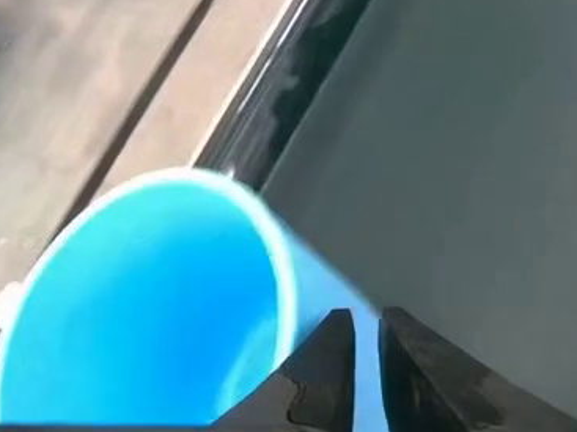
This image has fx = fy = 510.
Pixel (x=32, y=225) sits 188.7 centimetres from the camera.
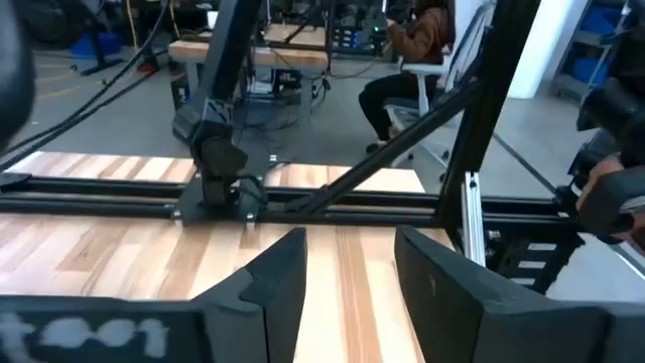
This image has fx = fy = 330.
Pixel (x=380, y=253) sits 47.2 centimetres from the camera.
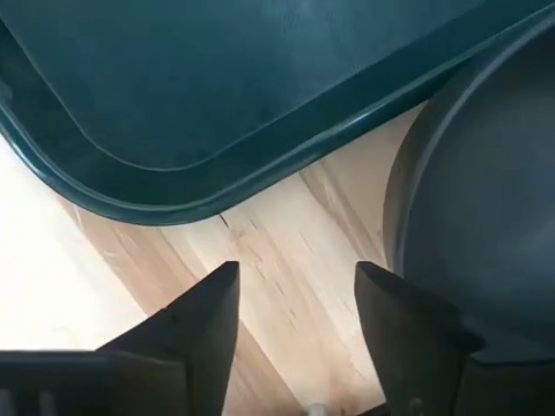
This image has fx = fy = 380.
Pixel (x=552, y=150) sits 16.9 centimetres from the camera.
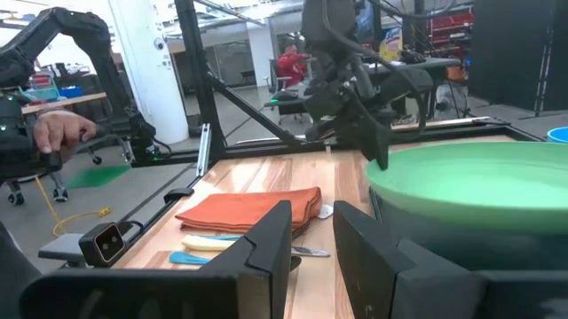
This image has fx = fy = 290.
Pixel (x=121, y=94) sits 74.5 centimetres from the camera.
